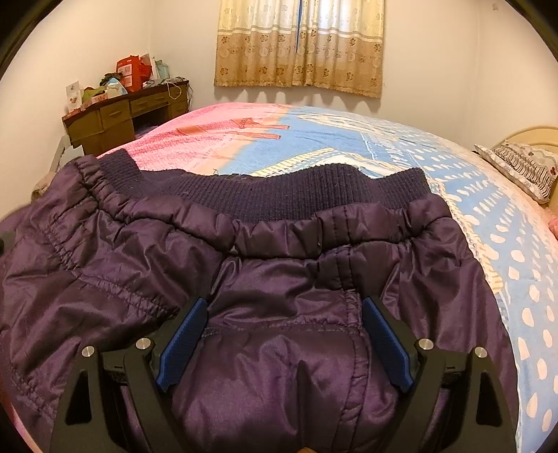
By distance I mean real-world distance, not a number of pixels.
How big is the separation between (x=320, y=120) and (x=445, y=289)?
2.186 feet

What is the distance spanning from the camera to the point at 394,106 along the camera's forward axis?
139.6 centimetres

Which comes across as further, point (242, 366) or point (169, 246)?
point (169, 246)

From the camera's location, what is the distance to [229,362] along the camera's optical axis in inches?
2.91

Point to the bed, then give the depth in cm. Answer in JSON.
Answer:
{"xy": [404, 150], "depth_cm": 46.9}

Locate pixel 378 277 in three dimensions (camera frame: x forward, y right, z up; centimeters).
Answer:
(10.6, 5.3, -2.7)

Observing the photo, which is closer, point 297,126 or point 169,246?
point 169,246

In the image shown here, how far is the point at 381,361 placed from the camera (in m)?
0.067

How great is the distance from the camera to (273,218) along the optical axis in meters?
0.125

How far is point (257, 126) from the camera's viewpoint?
51.1cm

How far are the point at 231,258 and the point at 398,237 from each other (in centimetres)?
10.0

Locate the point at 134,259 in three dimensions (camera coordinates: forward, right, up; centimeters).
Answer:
(9.7, -7.7, -1.7)

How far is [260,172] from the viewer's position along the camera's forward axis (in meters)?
0.283

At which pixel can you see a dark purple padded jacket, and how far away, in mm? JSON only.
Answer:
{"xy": [280, 271], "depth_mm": 113}

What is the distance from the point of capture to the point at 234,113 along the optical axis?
0.669m

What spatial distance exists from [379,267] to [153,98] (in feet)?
5.918

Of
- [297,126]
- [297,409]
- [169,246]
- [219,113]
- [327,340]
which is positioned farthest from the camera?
[219,113]

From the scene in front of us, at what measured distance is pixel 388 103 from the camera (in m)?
1.397

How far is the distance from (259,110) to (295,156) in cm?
52.0

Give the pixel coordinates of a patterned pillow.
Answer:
[521, 168]

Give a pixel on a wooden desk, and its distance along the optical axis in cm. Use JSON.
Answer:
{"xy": [125, 114], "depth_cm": 100.8}
